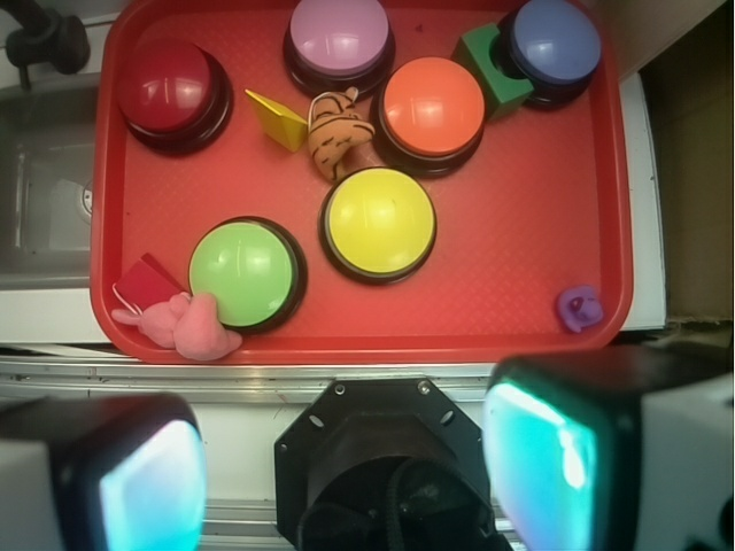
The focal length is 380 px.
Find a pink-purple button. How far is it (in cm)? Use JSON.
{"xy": [337, 36], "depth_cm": 25.7}
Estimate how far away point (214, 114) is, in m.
0.271
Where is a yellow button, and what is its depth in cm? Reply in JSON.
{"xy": [379, 220], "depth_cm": 25.5}
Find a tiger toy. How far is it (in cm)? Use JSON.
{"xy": [337, 132], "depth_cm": 24.5}
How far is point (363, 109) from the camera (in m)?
0.281
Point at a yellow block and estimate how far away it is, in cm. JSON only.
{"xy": [279, 118], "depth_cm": 23.6}
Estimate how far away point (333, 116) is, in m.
0.252
